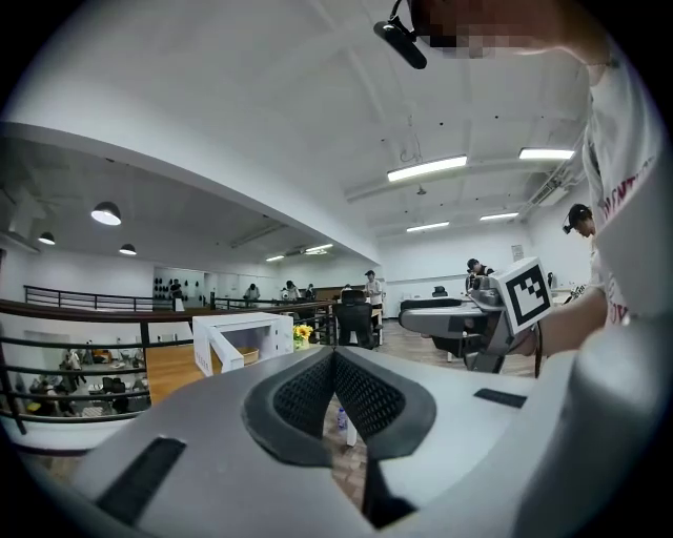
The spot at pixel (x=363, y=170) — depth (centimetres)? 299 cm
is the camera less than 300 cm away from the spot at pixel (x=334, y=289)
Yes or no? no
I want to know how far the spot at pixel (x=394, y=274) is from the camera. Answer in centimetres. 546 cm
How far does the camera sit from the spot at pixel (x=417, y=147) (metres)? 2.29 m
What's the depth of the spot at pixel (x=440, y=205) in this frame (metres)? 4.04 m
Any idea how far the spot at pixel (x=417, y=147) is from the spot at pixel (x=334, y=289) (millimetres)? 4903 mm
